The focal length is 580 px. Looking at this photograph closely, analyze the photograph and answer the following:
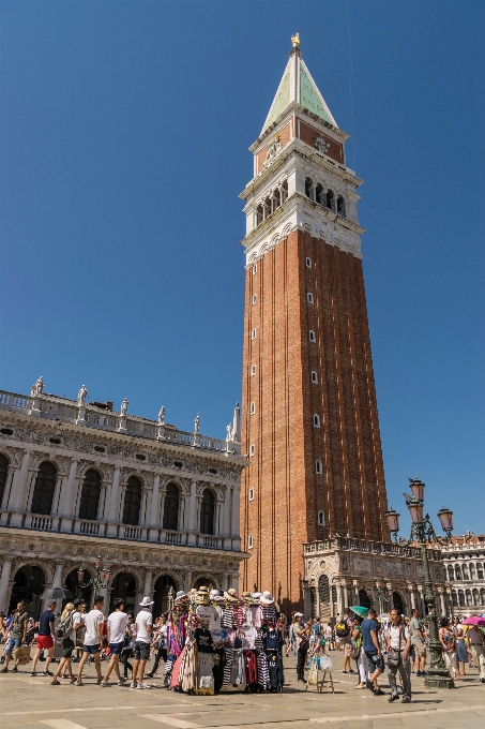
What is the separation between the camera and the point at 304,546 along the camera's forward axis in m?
37.8

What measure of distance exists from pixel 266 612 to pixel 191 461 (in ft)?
67.5

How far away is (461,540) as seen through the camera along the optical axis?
75.7 meters

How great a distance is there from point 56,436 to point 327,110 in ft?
154

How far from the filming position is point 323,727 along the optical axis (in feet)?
27.7

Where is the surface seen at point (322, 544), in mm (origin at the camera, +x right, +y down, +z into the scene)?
(5047, 11271, 36344)

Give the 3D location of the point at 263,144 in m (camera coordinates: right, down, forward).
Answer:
(2.16, -22.20, 58.34)

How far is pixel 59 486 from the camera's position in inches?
1131

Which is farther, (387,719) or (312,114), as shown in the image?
(312,114)

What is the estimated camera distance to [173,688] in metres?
12.5

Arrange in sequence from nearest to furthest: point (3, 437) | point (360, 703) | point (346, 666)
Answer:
point (360, 703), point (346, 666), point (3, 437)

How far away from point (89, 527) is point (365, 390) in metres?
26.6

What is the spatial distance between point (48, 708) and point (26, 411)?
68.5ft

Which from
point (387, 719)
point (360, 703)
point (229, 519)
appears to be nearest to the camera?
point (387, 719)

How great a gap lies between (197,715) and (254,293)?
44173 mm

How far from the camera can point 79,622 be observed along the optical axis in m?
15.1

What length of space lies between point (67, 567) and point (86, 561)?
90cm

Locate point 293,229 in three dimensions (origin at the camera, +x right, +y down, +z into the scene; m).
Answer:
(4.33, -11.31, 48.69)

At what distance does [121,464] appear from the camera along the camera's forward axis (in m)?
30.7

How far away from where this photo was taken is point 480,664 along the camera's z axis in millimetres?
16828

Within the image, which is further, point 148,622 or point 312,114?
point 312,114

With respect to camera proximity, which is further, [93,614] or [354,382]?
[354,382]

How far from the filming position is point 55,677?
484 inches
